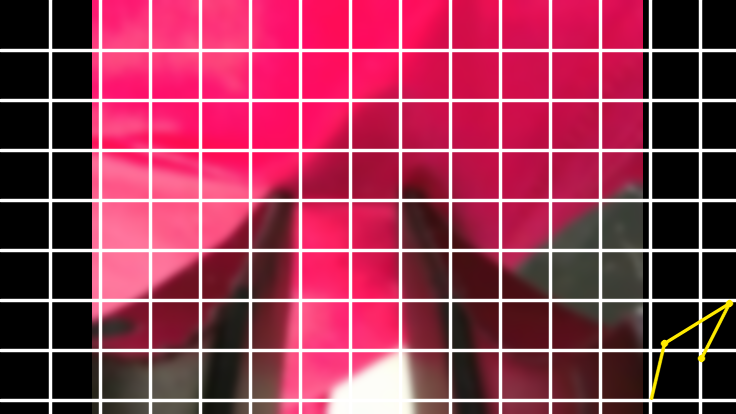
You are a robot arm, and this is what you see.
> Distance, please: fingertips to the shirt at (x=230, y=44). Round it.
roughly 4cm
